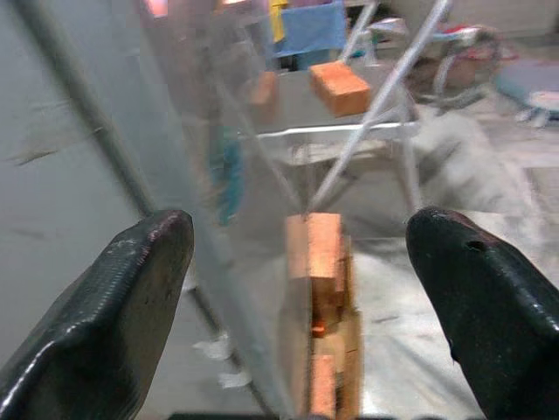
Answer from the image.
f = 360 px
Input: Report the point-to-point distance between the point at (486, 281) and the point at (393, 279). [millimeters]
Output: 969 mm
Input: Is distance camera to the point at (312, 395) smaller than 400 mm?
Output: no
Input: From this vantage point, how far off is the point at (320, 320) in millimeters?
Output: 895 mm
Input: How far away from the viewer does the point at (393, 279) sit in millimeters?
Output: 983 mm
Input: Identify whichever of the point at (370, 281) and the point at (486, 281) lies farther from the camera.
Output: the point at (370, 281)
